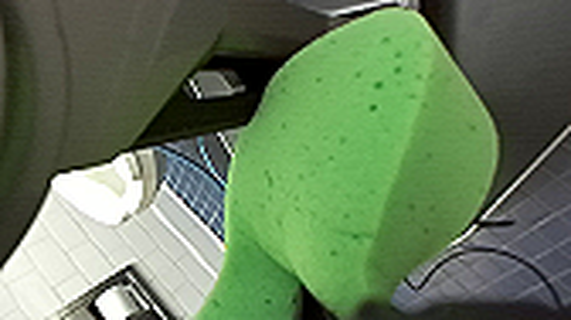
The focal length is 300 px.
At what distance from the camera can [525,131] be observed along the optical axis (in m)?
0.317

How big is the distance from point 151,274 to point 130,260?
0.275ft

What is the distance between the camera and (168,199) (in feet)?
3.880

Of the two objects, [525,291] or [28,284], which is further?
[28,284]

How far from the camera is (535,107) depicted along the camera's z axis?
0.307 meters

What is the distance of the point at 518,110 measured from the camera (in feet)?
1.035

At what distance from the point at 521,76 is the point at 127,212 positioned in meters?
0.719

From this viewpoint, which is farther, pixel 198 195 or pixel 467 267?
pixel 198 195

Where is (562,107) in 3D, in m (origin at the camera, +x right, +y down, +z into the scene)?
(0.288, -0.056, 0.297)

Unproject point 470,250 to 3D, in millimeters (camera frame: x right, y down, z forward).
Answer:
(429, 194, 655)

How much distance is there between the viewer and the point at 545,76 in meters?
0.297

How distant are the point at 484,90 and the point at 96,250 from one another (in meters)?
1.116

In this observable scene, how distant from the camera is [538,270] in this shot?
1.957 feet

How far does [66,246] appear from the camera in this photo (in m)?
0.953

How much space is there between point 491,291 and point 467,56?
0.594 meters

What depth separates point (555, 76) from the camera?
0.964 feet

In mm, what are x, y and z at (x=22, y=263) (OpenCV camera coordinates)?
(-765, 303, 881)

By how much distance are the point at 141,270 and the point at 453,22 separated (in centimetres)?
105.8

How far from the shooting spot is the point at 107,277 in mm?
936

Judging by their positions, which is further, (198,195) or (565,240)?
(198,195)

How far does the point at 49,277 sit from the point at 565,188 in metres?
1.287
